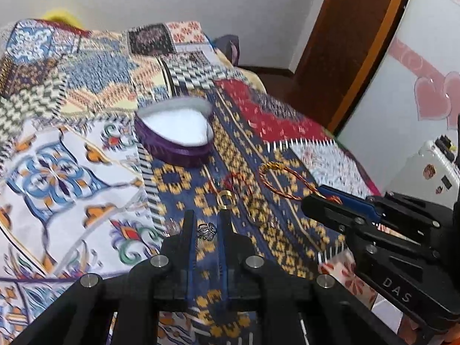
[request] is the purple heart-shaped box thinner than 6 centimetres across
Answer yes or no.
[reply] No
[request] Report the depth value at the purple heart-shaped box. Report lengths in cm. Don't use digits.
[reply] Twenty-four centimetres
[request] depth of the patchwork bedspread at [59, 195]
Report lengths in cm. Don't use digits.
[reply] Seventeen centimetres
